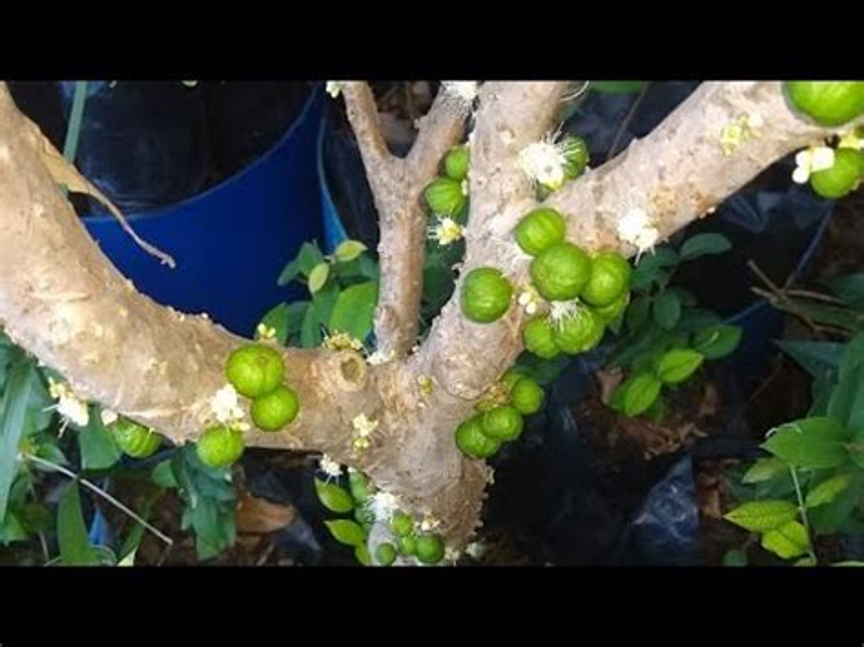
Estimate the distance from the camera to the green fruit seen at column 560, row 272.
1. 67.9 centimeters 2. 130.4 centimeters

1

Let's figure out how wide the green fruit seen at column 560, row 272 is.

1.9 centimeters

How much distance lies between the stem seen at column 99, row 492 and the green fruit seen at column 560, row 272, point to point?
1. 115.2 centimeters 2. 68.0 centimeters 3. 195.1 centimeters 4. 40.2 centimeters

4

